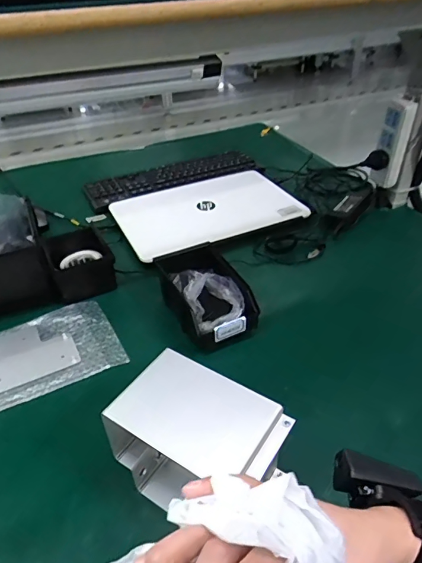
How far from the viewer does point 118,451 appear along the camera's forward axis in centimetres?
47.3

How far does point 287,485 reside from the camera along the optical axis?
0.815ft

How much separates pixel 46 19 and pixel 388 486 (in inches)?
19.79

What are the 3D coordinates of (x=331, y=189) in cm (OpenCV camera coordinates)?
(28.6, -21.8, 103.9)

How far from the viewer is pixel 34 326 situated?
2.279ft

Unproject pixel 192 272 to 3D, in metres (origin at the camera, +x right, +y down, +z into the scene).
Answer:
(-0.030, -0.014, 0.724)

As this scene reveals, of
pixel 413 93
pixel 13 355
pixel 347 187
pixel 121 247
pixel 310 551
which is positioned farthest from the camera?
pixel 347 187

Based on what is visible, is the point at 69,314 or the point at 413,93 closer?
the point at 69,314

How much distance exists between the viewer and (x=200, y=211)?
953 mm

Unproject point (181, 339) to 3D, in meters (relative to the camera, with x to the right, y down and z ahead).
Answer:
(-0.046, 0.089, 0.673)

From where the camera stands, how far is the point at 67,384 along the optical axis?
609mm

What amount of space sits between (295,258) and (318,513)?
0.644 meters

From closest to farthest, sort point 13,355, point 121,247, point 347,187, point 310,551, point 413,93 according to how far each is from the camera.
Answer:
1. point 310,551
2. point 13,355
3. point 121,247
4. point 413,93
5. point 347,187

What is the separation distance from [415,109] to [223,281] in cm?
59.6

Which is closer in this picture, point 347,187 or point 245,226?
point 245,226

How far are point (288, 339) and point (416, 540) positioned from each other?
39.2cm

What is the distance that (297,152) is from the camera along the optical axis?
4.289ft

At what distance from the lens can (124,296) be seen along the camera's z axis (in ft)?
2.505

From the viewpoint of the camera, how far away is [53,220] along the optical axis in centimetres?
93.6

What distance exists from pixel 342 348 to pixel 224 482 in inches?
19.74

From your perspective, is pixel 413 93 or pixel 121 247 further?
pixel 413 93

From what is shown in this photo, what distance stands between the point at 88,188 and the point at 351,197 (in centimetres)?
61.4

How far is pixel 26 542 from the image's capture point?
458mm
